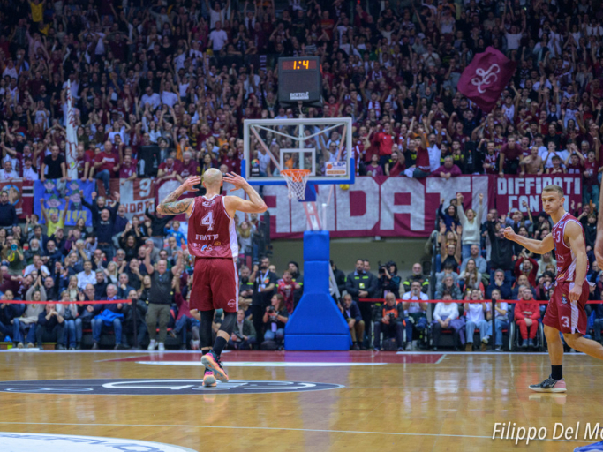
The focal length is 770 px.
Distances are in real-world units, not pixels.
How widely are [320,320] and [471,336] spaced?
302 centimetres

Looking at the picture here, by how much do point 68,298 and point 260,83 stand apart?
8.52 metres

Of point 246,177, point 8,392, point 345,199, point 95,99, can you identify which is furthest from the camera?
point 95,99

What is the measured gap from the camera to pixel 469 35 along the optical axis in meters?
22.1

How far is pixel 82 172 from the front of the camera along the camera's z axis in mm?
19872

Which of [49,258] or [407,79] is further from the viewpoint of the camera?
[407,79]

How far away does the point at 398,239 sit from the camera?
741 inches

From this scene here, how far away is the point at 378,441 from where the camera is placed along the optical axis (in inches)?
184

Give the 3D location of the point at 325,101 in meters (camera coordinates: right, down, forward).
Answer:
(0.64, -3.37, 20.87)

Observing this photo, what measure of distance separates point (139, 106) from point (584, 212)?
12.0 m

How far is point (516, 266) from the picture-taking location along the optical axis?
16.7 meters

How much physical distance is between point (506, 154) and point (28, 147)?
12211 millimetres

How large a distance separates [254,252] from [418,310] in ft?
13.9

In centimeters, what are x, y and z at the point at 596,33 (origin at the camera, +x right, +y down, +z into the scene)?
(803, -523, 2115)

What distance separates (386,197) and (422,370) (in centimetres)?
849

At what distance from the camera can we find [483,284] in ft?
53.7

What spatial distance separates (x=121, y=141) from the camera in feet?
66.5

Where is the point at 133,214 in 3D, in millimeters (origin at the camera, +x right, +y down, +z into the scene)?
(-4070, -268, 18737)

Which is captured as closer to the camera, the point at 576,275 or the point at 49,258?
the point at 576,275

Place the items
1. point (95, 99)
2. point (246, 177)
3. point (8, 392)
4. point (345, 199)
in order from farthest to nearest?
point (95, 99), point (345, 199), point (246, 177), point (8, 392)

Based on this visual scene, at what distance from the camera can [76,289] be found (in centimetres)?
1669

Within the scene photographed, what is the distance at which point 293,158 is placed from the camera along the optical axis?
620 inches

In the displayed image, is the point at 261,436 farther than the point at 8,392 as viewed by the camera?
No
